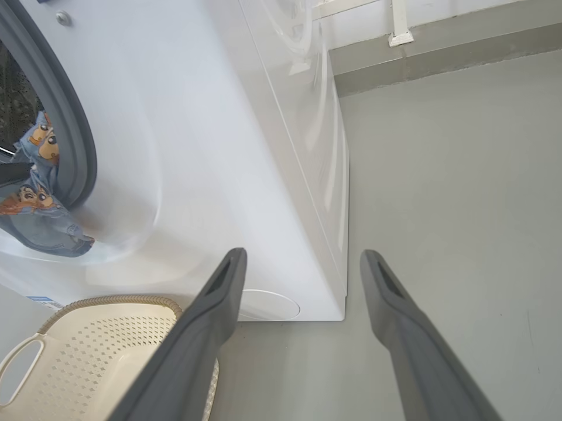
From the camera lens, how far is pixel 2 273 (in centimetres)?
46.8

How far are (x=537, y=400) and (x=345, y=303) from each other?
243 mm

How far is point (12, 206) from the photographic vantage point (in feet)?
0.869

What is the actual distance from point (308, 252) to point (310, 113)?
0.170 meters

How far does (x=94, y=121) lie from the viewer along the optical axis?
229mm

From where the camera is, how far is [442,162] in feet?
1.898

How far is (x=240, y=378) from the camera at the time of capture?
421 millimetres

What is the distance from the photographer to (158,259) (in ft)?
1.135

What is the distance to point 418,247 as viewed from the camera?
1.520 ft

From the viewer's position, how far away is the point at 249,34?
19.4 centimetres

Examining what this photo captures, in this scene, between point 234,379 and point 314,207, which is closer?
point 314,207

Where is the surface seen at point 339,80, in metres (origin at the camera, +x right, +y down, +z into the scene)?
(0.178, -0.396, 0.861)

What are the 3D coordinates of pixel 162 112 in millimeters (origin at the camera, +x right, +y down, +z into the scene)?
(-78, -65, 193)

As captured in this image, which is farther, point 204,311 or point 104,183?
point 104,183

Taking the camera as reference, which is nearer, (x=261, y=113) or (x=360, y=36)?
(x=261, y=113)

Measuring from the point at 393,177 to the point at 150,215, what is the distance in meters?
0.485

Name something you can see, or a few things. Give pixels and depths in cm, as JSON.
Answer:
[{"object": "clothes", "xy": [36, 205], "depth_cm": 27.4}, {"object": "washing machine", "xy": [212, 147], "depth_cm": 20.7}, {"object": "white bracket", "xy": [400, 35], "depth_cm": 82.2}]

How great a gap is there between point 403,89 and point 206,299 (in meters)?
0.927
